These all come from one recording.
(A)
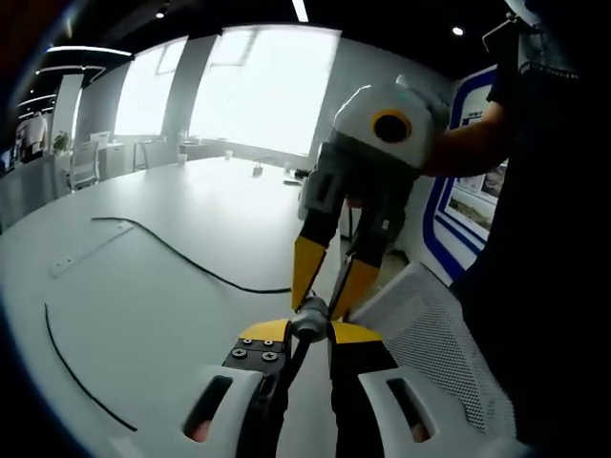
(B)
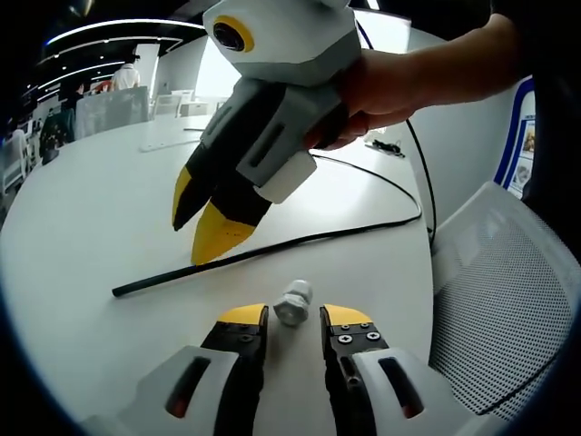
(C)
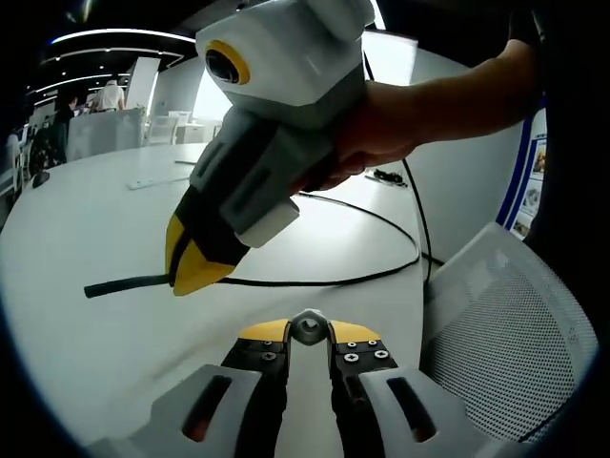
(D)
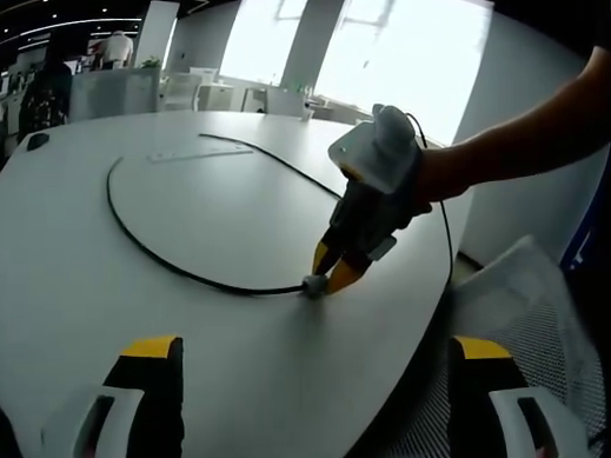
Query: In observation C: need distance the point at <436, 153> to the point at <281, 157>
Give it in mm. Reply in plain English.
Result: The actual distance between the point at <436, 153> and the point at <281, 157> is close to 2471 mm.
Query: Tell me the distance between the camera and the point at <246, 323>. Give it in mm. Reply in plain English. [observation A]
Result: The range from the camera to the point at <246, 323> is 286 mm.
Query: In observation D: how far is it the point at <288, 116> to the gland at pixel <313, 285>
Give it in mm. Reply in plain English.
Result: Taking depth into account, the point at <288, 116> and the gland at pixel <313, 285> are 1514 mm apart.
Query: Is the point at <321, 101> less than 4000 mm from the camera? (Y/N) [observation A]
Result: Y.
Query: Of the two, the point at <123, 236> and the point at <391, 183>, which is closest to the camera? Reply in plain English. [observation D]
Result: Looking at the point at <123, 236> and the point at <391, 183>, the camera sits closer to the point at <391, 183>.
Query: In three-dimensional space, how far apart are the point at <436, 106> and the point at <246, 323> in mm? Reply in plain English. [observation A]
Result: Straight-line distance, the point at <436, 106> to the point at <246, 323>: 356 mm.
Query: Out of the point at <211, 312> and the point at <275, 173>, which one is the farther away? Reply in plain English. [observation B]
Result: Of the point at <211, 312> and the point at <275, 173>, the camera is farther from the point at <211, 312>.
